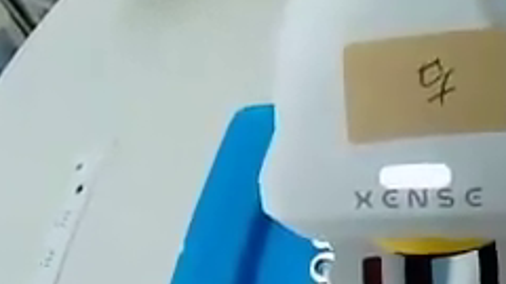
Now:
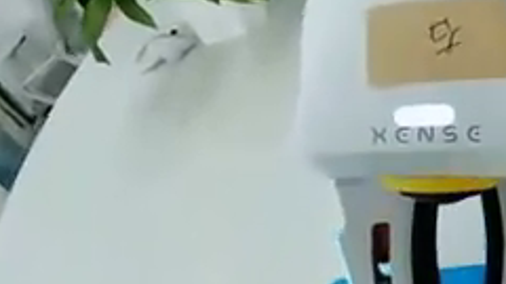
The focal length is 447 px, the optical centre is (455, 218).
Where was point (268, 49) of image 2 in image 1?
out of view
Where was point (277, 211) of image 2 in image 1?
[224, 77]
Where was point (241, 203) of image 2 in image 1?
[196, 70]
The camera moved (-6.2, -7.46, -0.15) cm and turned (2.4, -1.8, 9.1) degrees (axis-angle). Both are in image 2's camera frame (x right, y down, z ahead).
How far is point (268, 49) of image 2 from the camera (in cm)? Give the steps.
Same point in image 1: out of view, so can't triangulate
Estimated depth ≈ 51.2 cm
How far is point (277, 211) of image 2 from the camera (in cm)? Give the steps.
Same point in image 1: (224, 77)
Lens distortion: too large to triangulate
Estimated depth ≈ 37.3 cm
